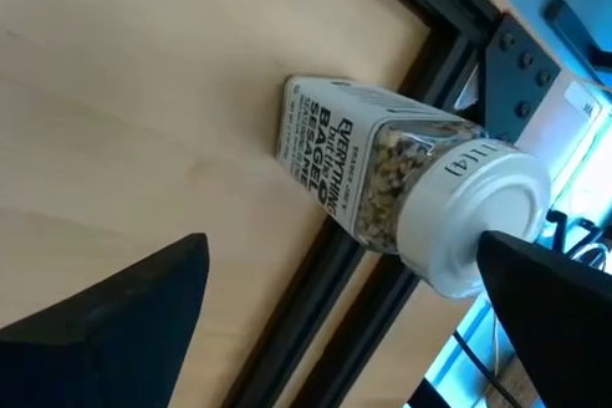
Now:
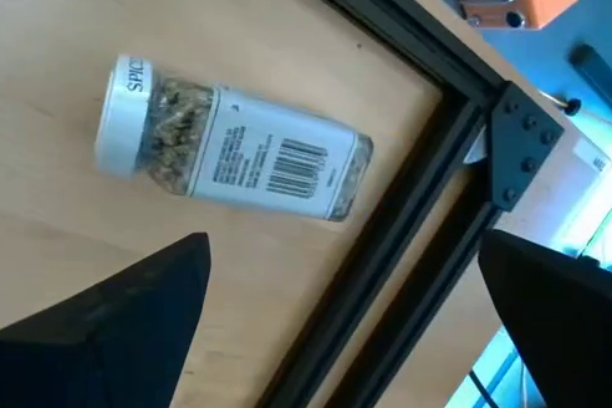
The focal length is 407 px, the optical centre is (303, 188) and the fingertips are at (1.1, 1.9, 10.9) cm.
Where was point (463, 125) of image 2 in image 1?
[454, 62]
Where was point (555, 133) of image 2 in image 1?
[551, 74]
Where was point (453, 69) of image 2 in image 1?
out of view
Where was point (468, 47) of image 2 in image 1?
out of view
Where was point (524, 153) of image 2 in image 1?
[518, 96]
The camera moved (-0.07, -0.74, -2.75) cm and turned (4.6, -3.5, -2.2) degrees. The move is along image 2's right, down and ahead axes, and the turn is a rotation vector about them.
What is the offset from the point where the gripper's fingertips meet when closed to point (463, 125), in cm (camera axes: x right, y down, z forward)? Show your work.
Match in image 1: (454, 62)
Lens distortion: small
Without the rotation = (454, 62) rotated by (-4.6, 3.5, 2.2) degrees = (484, 101)
Shift in y = 101 - 125 = -24 px
Pixels from centre = 101 - 188 = -87 px
Depth = (focal length * move down - pixels from centre * move ahead) / shift = (407 * (-0.74) - (-87) * (-2.75)) / (-24) = (-301.18 - 239.25) / (-24) = -540.43 / (-24) = 22.5 cm
Right of the camera = (x - centre x) * depth / focal length = (463 - 303) * 22.5 / 407 = 8.8 cm
Down from the camera = (y - centre y) * depth / focal length = (125 - 188) * 22.5 / 407 = -3.5 cm
Offset = (right, down, depth) - fingertips = (8.8, -3.5, 22.5) - (1.1, 1.9, 10.9) = (7.7, -5.4, 11.6) cm
Between the fingers? no
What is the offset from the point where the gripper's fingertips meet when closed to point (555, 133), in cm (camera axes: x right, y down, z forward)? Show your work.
Match in image 1: (551, 74)
Lens distortion: small
Without the rotation = (551, 74) rotated by (-4.6, 3.5, 2.2) degrees = (585, 115)
Shift in x = 585 - 555 = 30 px
Pixels from centre = 585 - 303 = 282 px
Depth = (focal length * move right - pixels from centre * move ahead) / shift = (407 * (-0.07) - 282 * (-2.75)) / 30 = (-28.49 - (-775.5)) / 30 = 747.01 / 30 = 24.9 cm
Right of the camera: about 15.6 cm
Down from the camera: about -3.4 cm
Offset = (right, down, depth) - fingertips = (15.6, -3.4, 24.9) - (1.1, 1.9, 10.9) = (14.5, -5.3, 14.0) cm
Between the fingers? no
